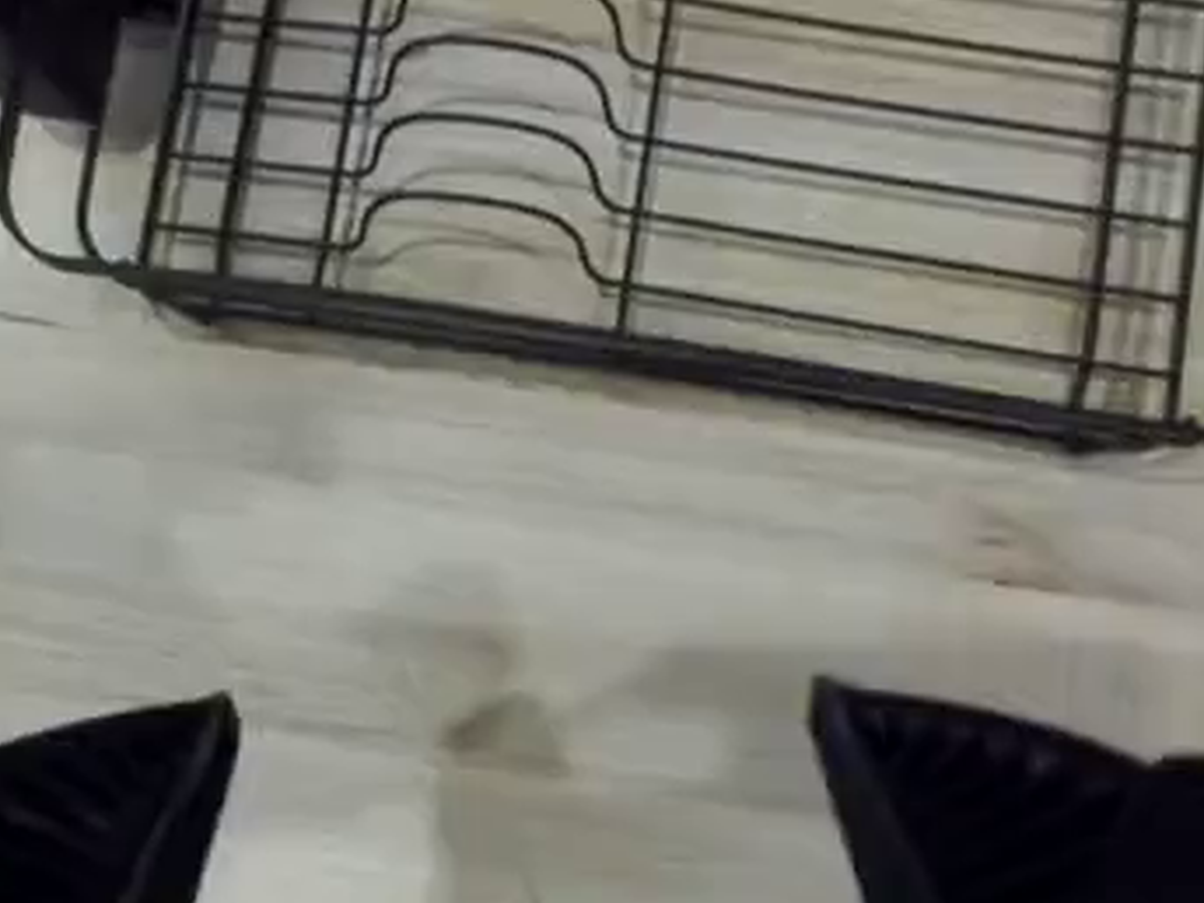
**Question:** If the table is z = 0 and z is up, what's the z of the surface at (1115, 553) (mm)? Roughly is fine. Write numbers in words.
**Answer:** zero millimetres

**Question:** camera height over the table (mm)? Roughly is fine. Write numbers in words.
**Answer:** four hundred fifty-eight millimetres

